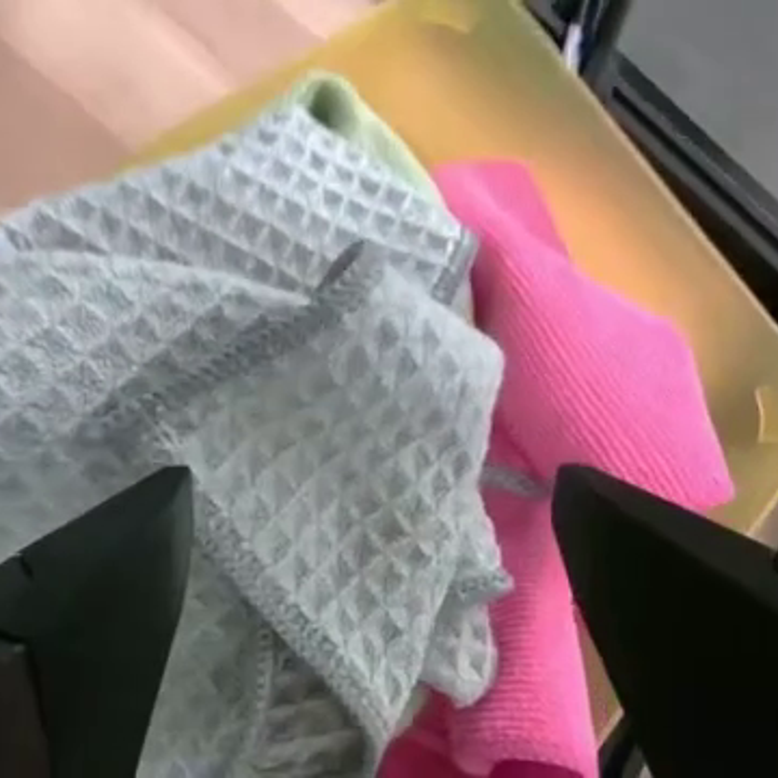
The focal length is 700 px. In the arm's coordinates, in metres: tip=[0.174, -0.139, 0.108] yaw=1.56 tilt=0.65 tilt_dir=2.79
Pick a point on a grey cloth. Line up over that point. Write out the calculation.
Grey cloth: pixel (161, 327)
Where the gripper would land: (349, 509)
Offset right in the image ≈ -0.035 m
Offset up in the image ≈ 0.033 m
Image right, in the arm's axes = (cos(yaw), sin(yaw)) = (cos(1.56), sin(1.56)) = (0.011, 1.000)
Image up, in the arm's axes = (-sin(yaw), cos(yaw)) = (-1.000, 0.011)
Move = offset right * image right + offset up * image up = -0.035 * (0.011, 1.000) + 0.033 * (-1.000, 0.011) = (-0.033, -0.035) m
Goal = tip + move = (0.174, -0.139) + (-0.033, -0.035) = (0.141, -0.174) m
Length of the move = sqrt((-0.033)^2 + (-0.035)^2) = 0.048 m
Lined up before the move (within 0.02 m)? 0.048 >= 0.02, so no
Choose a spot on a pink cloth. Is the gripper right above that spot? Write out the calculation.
Pink cloth: pixel (601, 403)
Where the gripper would land: (349, 509)
Offset right in the image ≈ 0.067 m
Offset up in the image ≈ 0.027 m
Image right, in the arm's axes = (cos(yaw), sin(yaw)) = (cos(1.56), sin(1.56)) = (0.011, 1.000)
Image up, in the arm's axes = (-sin(yaw), cos(yaw)) = (-1.000, 0.011)
Move = offset right * image right + offset up * image up = 0.067 * (0.011, 1.000) + 0.027 * (-1.000, 0.011) = (-0.026, 0.067) m
Goal = tip + move = (0.174, -0.139) + (-0.026, 0.067) = (0.148, -0.072) m
Length of the move = sqrt((-0.026)^2 + 0.067^2) = 0.072 m
Lined up (within 0.02 m)? 0.072 >= 0.02, so no
